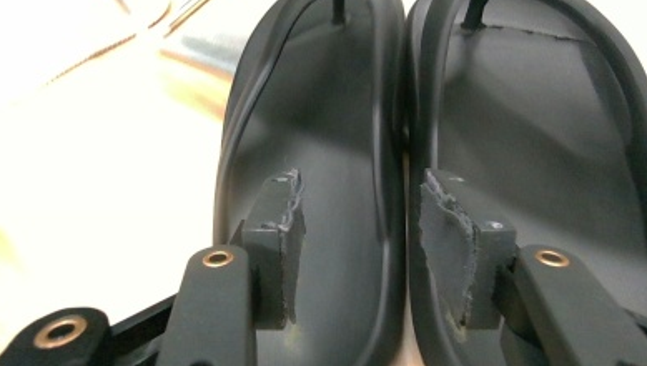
What distance is point column 64, row 331 from the camera at?
58 mm
Which one is more in the foreground, point column 188, row 40 or point column 133, row 280?
point column 133, row 280
Checking: how far is point column 265, row 203 from my camera right now?
84 mm
Point column 80, row 252 or point column 290, row 225: which one is farther away from the camera?
point column 80, row 252
Report the depth value at point column 207, row 147.
256 mm
